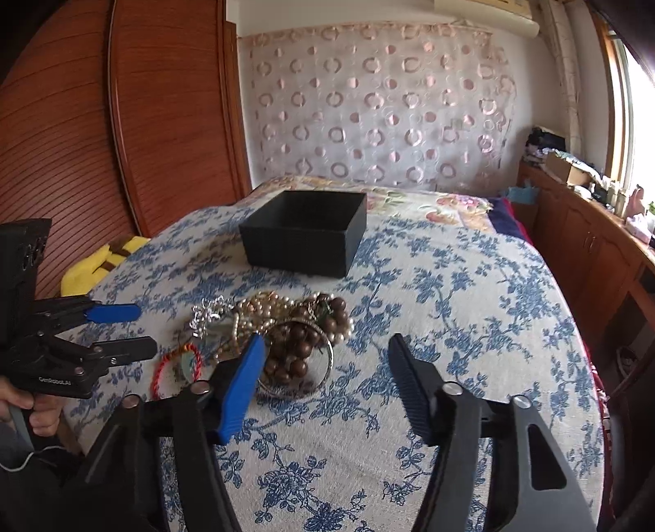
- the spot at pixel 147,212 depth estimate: 81 cm.
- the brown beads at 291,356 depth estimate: 18 cm.
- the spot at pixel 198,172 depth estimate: 105 cm.
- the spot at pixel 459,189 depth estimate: 184 cm.
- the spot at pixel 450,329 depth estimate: 21 cm.
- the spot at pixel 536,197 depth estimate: 127 cm.
